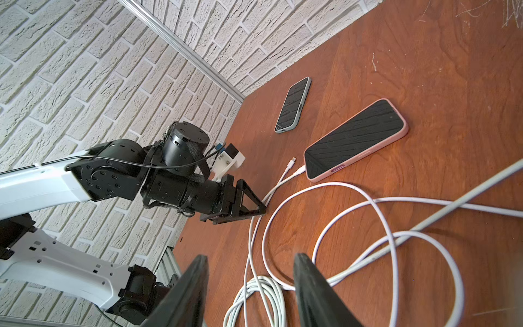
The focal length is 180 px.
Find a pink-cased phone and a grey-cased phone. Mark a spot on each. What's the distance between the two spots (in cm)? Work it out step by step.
Pink-cased phone: pixel (356, 138), depth ≈ 28.4 cm
Grey-cased phone: pixel (293, 106), depth ≈ 48.2 cm
Gap across the image ≈ 11.5 cm
Depth gap = 48.2 - 28.4 = 19.8 cm
Straight-line distance = √(gap across the image² + depth gap²) = √(11.5² + 19.8²) = 22.9 cm
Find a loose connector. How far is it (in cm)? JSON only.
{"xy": [291, 163], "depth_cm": 38.2}
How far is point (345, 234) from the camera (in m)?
0.236
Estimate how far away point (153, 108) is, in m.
0.731
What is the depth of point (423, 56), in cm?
27.1
